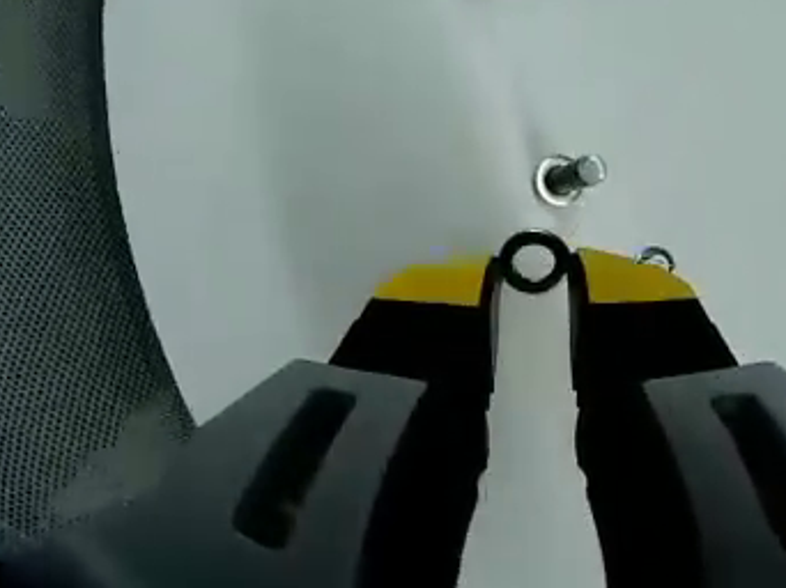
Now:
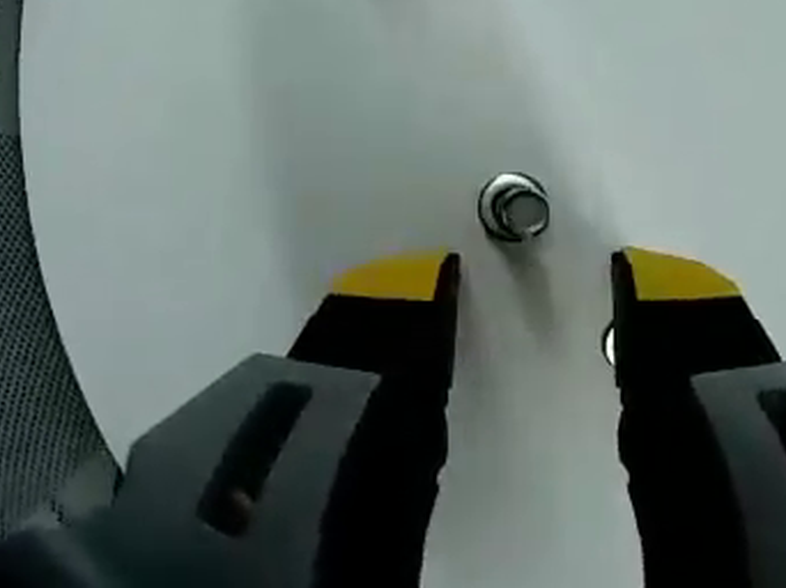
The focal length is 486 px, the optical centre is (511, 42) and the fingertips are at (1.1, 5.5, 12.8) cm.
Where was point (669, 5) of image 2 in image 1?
[670, 28]
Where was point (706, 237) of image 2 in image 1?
[690, 239]
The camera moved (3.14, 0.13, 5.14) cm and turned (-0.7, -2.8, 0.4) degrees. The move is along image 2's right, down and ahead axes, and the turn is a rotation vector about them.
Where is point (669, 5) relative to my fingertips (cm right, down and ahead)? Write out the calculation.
In image 1: (670, 28)
Lens distortion: too large to triangulate
Depth by eye ~ 15.8 cm
Right of the camera ~ 5.3 cm
Down from the camera ~ -1.2 cm
Offset = (right, down, depth) - fingertips = (5.3, -1.2, 15.8) - (1.1, 5.5, 12.8) = (4.2, -6.7, 3.0) cm
Between the fingers? no
